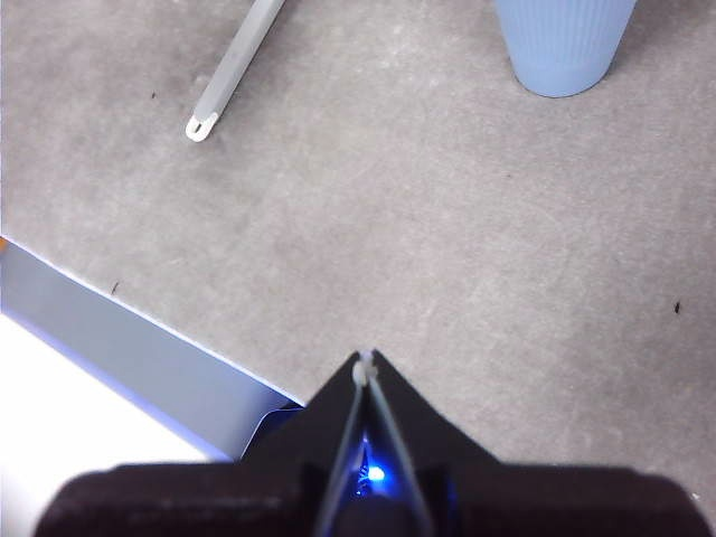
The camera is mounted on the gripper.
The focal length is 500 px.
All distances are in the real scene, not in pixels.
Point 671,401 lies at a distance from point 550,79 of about eighteen centimetres.
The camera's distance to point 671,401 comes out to twenty-four centimetres.
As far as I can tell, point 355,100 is thirty-five centimetres from the camera.
